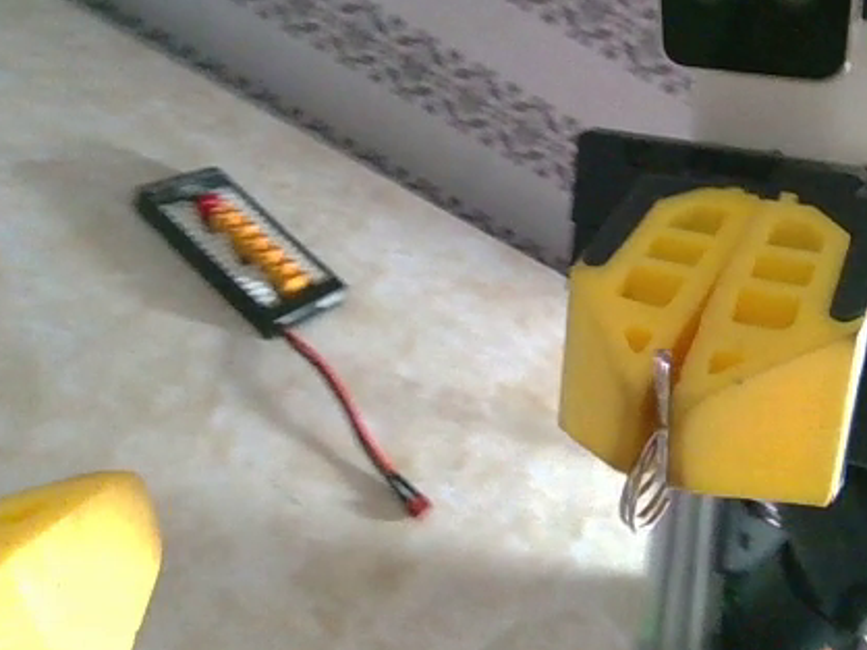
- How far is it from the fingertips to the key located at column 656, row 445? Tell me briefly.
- The key located at column 656, row 445 lies roughly 0.035 m from the fingertips.
